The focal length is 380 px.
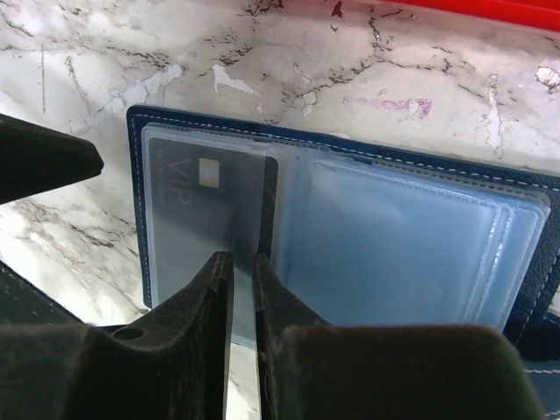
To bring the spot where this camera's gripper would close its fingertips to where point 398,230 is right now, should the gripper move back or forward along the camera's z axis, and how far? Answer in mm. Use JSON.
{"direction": "back", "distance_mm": 27}

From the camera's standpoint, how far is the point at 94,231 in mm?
195

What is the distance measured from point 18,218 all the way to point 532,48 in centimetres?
25.6

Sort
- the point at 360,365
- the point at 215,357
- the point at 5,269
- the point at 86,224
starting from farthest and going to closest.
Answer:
the point at 5,269 > the point at 86,224 > the point at 215,357 > the point at 360,365

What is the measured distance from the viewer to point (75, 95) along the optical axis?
0.168 metres

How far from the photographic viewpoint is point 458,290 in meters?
0.120

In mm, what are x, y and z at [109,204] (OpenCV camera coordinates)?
(-85, -3, 184)

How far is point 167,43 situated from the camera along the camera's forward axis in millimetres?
142

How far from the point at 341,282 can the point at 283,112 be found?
0.207 ft

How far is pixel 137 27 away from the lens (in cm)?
14.4

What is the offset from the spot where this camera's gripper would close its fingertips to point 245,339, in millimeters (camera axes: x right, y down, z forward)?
(-1, 39, 23)

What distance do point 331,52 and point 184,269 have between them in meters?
0.106

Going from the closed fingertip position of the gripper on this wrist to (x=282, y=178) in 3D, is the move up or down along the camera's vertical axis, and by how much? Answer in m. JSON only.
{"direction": "up", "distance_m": 0.031}

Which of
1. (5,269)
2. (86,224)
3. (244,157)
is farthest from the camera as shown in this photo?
(5,269)

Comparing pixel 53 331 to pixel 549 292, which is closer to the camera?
pixel 53 331

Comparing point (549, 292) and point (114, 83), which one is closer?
point (549, 292)

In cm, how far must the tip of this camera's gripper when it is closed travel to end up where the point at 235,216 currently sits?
1.7

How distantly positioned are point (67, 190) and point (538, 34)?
203 millimetres

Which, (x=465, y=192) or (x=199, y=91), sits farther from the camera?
(x=199, y=91)

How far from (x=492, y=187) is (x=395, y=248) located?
33 mm

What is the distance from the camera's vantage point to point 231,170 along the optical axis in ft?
0.466

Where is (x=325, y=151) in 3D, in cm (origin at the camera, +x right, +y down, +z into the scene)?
(1.5, -2.0, 12.9)

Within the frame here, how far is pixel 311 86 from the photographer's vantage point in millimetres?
128

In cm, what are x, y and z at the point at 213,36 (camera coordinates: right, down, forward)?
(-2.4, -6.2, 13.4)

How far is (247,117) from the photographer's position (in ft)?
0.460

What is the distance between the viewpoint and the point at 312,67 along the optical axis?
0.126 meters

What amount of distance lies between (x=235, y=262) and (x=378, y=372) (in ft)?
0.413
